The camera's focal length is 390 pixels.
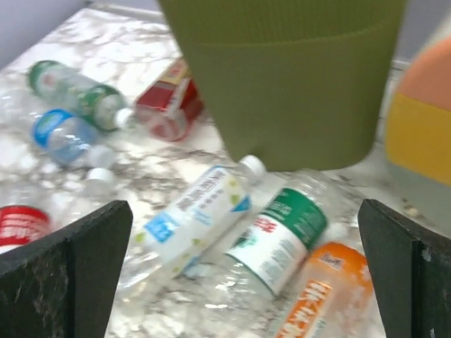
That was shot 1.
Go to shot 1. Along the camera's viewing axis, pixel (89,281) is 11.8 cm out.
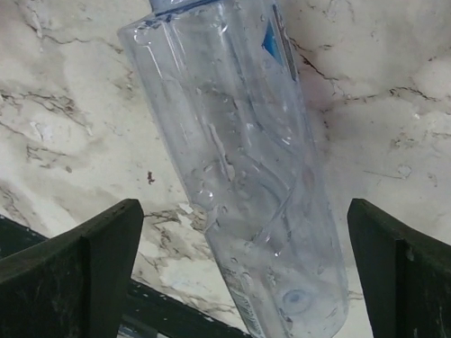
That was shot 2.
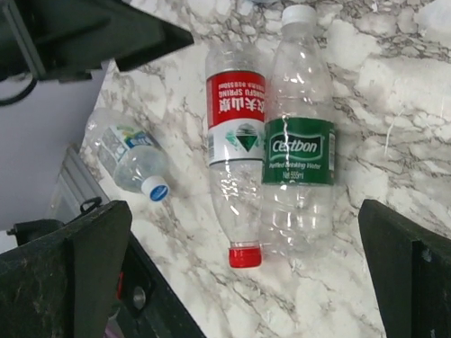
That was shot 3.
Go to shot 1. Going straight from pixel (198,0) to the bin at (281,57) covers 8.1 cm.
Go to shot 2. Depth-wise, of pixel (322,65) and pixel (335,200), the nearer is pixel (322,65).
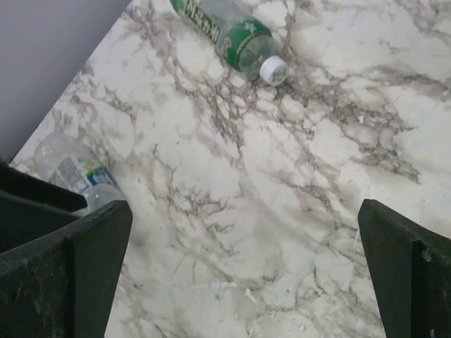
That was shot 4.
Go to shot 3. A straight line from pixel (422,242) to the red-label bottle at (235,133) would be 28.7 cm long.
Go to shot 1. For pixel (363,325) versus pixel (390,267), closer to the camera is pixel (390,267).
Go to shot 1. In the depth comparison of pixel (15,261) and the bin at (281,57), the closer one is pixel (15,261).
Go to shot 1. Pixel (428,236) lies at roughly 9.9 cm from the camera.
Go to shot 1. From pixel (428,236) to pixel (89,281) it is 9.6 cm.
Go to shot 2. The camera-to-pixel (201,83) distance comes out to 12.1 cm.
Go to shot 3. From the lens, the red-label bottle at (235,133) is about 37.4 cm away.
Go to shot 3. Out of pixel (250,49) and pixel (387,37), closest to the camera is pixel (387,37).
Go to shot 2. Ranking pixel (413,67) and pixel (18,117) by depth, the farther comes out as pixel (18,117).
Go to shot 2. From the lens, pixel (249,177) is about 13.6 cm away.
